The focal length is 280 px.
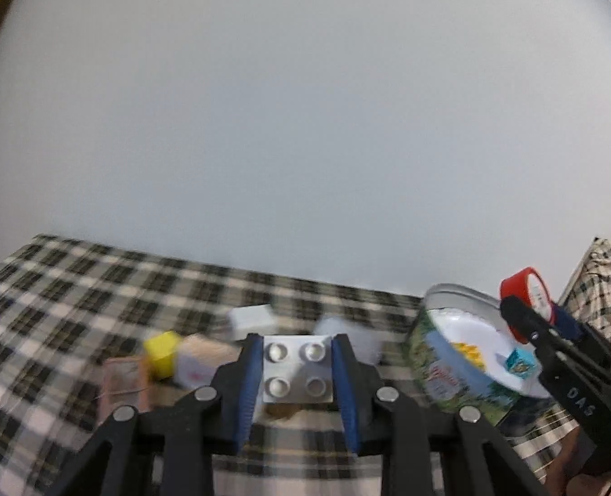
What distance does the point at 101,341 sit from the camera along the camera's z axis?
0.721ft

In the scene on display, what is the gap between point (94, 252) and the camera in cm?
37.3

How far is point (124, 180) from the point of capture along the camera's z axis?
0.369 m

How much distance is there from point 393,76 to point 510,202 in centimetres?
33.3

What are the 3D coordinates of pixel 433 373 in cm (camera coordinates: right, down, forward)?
(13.9, 13.1, 25.1)

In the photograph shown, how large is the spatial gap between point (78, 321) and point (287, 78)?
1.366 feet

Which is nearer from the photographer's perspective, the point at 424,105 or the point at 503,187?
the point at 424,105

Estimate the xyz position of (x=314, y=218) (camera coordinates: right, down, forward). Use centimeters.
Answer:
(1.5, -4.6, 42.7)

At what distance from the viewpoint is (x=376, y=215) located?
17.05 inches

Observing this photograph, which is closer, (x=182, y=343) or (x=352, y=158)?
(x=182, y=343)

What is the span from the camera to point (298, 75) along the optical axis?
0.344m

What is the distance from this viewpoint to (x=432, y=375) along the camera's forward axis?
0.252m

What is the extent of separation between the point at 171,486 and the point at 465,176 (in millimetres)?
521

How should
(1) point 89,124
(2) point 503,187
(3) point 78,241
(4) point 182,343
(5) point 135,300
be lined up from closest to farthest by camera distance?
(4) point 182,343, (5) point 135,300, (1) point 89,124, (3) point 78,241, (2) point 503,187

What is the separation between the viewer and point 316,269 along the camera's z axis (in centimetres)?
45.8

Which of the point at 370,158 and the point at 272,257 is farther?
the point at 272,257

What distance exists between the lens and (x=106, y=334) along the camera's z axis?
0.757 feet

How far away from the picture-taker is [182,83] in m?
0.330

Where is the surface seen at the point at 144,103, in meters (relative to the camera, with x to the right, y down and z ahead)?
(-0.242, -0.230, 0.331)

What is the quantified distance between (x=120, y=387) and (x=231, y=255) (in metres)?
0.286

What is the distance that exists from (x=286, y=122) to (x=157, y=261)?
294 millimetres

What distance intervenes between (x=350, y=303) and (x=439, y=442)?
0.370m

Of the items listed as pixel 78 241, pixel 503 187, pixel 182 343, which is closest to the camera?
pixel 182 343
